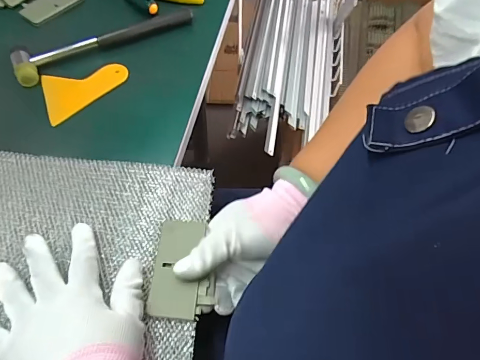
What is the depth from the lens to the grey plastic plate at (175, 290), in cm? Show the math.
Edge pixels: (180, 220), (180, 320)
Actual size across the line of sight ≈ 8.8 cm
Apparent size = 320 - 220 = 100 px
Focal length ≈ 380 px
Distance = focal length · actual size / apparent size = 380 · 8.8 / 100 = 33.4 cm
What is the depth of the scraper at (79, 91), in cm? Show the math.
Edge pixels: (42, 89), (129, 74)
Actual size across the line of sight ≈ 10.6 cm
Apparent size = √((129 - 42)² + (89 - 74)²) = 88 px
Distance = focal length · actual size / apparent size = 380 · 10.6 / 88 = 45.8 cm
